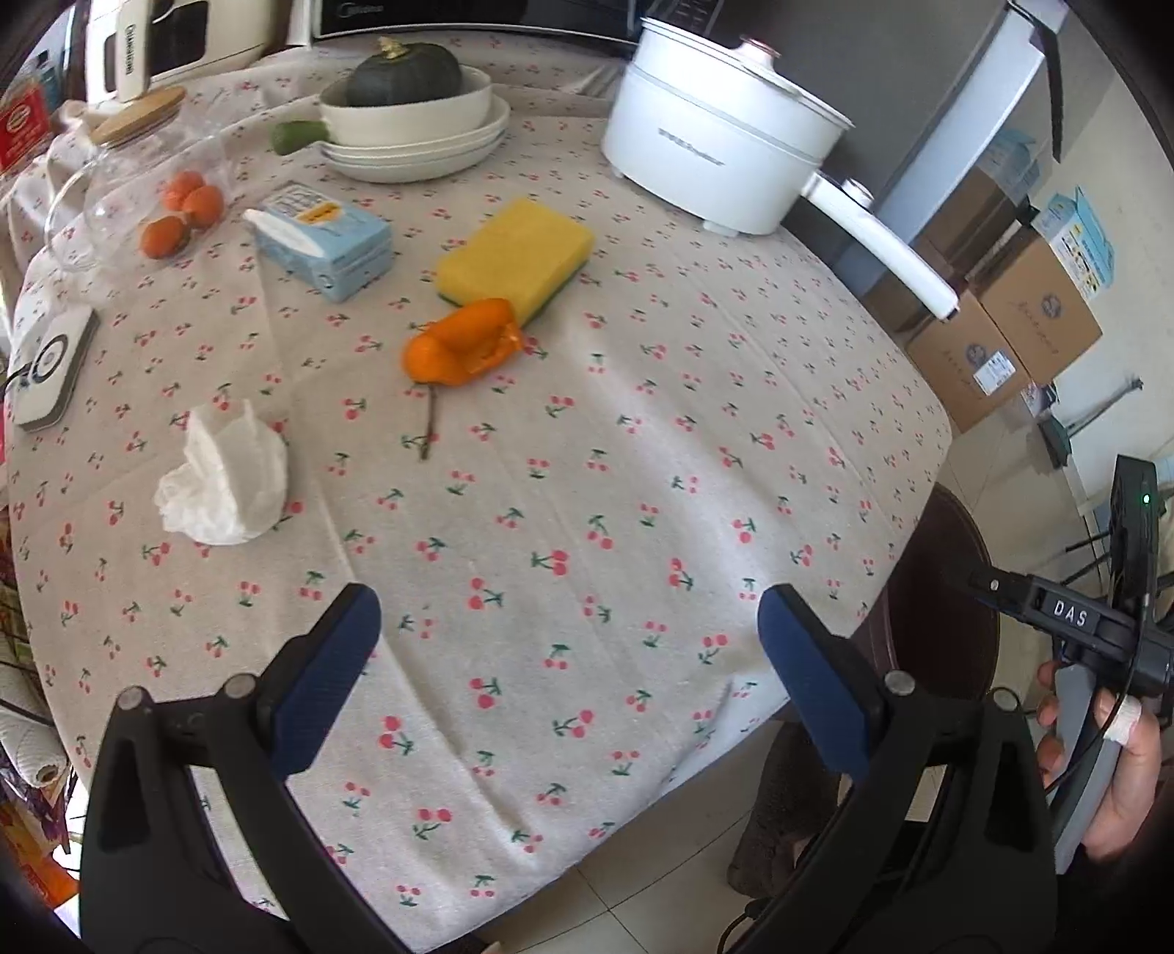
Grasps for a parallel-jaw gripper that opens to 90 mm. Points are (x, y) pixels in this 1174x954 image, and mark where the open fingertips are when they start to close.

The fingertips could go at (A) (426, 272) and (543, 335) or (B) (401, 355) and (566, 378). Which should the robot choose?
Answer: A

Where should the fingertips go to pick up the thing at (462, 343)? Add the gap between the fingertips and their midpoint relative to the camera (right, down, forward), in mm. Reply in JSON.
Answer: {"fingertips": [[426, 272], [547, 330]], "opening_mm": 86, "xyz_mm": [-49, -97, 254]}

